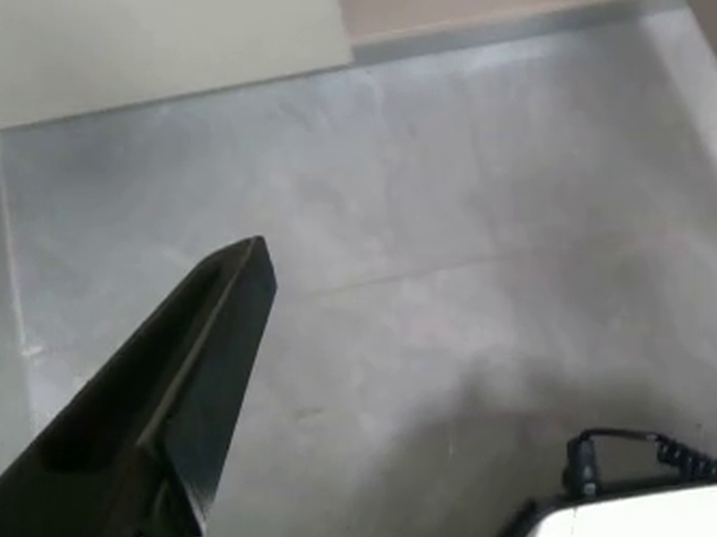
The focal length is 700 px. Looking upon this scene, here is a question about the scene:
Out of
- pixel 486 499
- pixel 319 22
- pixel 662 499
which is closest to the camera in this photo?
pixel 662 499

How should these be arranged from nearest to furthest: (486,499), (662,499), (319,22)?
(662,499)
(319,22)
(486,499)

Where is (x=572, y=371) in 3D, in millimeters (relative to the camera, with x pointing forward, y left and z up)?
(796, -259, -125)

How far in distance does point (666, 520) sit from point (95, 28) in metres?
0.611

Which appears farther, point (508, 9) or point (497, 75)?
point (497, 75)

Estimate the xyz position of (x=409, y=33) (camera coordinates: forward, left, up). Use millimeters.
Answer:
(683, -53, 233)

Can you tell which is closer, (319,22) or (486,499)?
(319,22)

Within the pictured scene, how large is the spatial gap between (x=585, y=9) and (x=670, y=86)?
0.712ft

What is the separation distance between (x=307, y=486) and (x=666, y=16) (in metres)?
0.699

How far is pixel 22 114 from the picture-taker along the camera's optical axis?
2.349 feet

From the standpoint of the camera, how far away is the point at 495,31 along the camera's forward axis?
0.712 metres

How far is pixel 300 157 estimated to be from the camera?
2.811 ft

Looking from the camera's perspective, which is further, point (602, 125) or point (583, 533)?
point (602, 125)

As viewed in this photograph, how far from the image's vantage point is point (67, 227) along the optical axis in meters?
0.872

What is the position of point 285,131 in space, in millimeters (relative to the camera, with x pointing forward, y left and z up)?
(861, 84, 165)

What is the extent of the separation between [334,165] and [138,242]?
249 millimetres

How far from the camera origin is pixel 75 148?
2.888 ft

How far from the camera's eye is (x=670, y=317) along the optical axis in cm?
79.3

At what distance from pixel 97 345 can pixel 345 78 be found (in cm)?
43.0

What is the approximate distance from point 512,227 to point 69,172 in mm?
533

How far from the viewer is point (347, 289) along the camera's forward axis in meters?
0.835

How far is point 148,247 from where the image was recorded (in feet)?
2.827

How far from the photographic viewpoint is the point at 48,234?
87.3 centimetres
